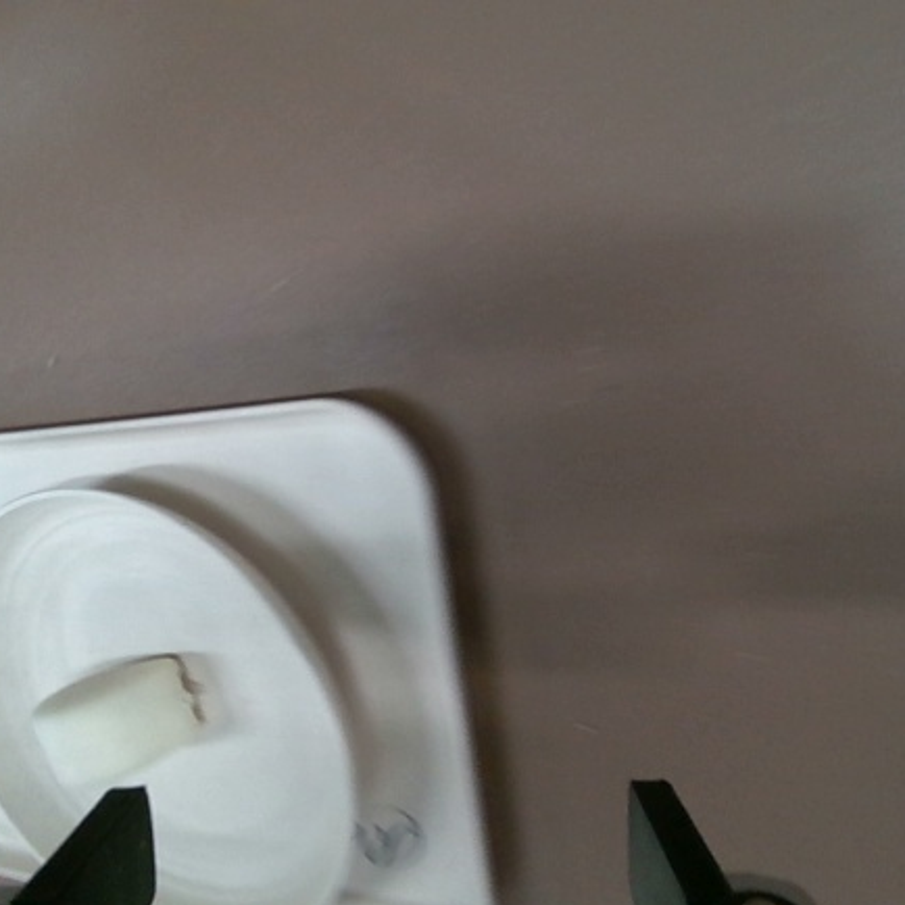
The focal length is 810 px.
### Planning a pinch grasp: is the bun narrower than the 2 centimetres finger gap? True or false?
False.

### how far away is the tray from the camera in this shot
(in centimetres) A rough figure will do. Leave out the unit.
27

### How far do you reckon the tray at pixel (401, 491) is from the plate at pixel (9, 559)? (in centimetres) A rough figure will do. Leave out the unit.
20

### Determine the length of the bun. (in centimetres) A rough figure will do. Leave out the unit.
6

### Guess how far the bun is from the lens. (in centimetres) A rough figure will do. Leave out the unit.
33

